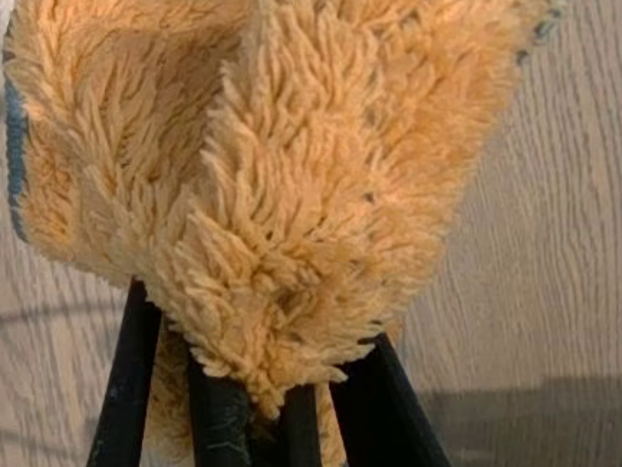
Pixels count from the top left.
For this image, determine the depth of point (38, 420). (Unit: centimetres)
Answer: I'd estimate 55.5 cm.
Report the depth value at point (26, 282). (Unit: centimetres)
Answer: It's roughly 51.8 cm from the lens.
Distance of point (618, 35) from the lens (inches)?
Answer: About 20.1 in.
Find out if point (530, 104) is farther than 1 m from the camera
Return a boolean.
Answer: False
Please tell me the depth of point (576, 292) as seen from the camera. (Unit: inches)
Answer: The depth is 22.4 in.
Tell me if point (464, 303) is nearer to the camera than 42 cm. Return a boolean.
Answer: False
